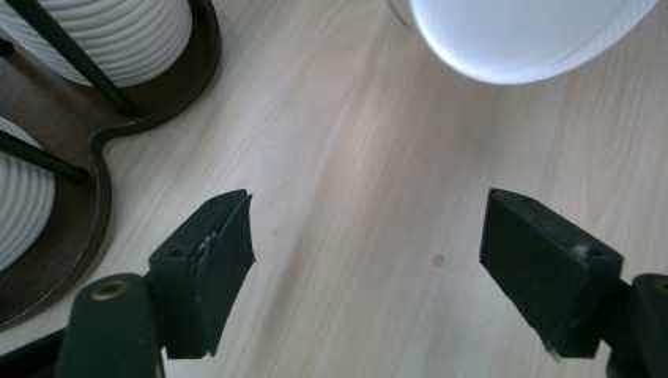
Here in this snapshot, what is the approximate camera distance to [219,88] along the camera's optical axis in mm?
183

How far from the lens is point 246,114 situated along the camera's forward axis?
182 mm

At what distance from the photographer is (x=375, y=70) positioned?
19.9 centimetres

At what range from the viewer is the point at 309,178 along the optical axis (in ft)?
0.58

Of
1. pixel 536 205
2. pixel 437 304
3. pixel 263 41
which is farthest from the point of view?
pixel 263 41

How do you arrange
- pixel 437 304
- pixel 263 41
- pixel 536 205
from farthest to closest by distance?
pixel 263 41 > pixel 437 304 > pixel 536 205

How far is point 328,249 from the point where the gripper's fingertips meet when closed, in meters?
0.06

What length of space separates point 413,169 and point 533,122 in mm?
85

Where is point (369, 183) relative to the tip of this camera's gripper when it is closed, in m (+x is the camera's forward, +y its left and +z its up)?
(0.069, -0.009, 0.009)

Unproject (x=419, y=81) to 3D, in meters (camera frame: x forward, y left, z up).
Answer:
(0.202, -0.052, 0.064)

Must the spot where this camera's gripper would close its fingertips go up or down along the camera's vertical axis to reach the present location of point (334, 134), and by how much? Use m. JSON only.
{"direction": "up", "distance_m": 0.036}

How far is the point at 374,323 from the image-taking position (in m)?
0.17

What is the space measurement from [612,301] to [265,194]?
14.0 cm

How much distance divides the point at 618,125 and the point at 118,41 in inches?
11.04

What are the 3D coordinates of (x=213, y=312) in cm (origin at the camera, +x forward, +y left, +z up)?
(7.3, 2.6, -2.7)

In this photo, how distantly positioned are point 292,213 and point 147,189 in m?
0.07

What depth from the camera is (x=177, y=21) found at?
0.16m

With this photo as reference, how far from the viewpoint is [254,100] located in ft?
0.60

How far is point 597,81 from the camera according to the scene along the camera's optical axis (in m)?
0.22

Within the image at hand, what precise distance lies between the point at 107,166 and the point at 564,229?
7.31 inches

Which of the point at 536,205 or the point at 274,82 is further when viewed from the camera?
the point at 274,82

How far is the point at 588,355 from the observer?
7.1cm

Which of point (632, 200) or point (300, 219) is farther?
point (632, 200)

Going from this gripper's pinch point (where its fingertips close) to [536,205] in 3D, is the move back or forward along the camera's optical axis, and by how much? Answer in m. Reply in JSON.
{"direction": "back", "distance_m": 0.027}

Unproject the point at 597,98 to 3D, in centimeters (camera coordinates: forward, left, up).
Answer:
(21.8, -17.1, 5.8)

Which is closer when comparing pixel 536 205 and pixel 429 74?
pixel 536 205

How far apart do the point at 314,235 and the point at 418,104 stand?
97 millimetres
